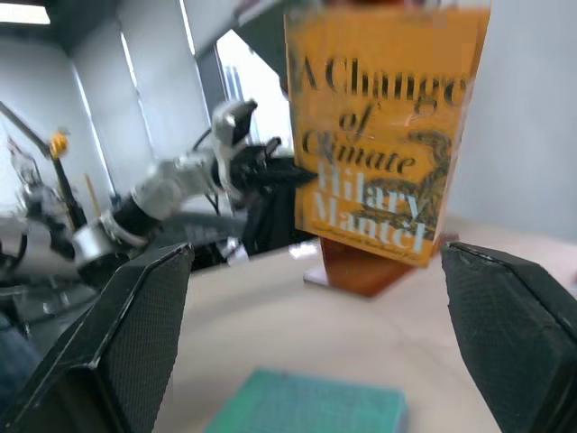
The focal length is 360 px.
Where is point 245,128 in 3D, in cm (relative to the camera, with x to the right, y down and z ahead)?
(-4.4, -10.0, 40.6)

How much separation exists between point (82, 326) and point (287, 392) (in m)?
0.293

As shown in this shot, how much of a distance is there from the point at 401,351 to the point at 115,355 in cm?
38.7

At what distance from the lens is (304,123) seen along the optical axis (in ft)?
1.265

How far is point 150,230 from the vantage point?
0.481 m

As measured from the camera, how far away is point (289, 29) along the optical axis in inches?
13.66

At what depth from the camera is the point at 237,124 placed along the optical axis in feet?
1.280

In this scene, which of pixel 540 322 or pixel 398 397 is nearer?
pixel 540 322

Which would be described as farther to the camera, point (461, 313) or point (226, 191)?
point (226, 191)

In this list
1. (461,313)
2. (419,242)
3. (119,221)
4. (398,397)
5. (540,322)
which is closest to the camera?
(540,322)

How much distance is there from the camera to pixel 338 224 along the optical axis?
41.7cm

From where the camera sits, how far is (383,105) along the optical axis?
329 millimetres

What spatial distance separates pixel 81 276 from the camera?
452 millimetres

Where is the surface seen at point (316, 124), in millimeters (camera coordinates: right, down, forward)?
(35, -98, 377)

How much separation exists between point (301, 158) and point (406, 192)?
0.402ft

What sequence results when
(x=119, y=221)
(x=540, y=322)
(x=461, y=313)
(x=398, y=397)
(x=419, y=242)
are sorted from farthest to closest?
(x=119, y=221) → (x=419, y=242) → (x=398, y=397) → (x=461, y=313) → (x=540, y=322)

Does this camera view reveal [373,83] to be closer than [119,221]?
Yes

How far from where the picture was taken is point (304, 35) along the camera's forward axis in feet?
1.117

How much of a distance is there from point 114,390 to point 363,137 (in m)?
0.332

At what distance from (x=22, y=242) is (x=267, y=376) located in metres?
0.301

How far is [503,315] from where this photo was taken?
2.82 inches

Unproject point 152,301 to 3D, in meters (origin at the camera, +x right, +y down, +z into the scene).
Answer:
(-0.028, 0.018, 0.075)

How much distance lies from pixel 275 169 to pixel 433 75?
19.0cm
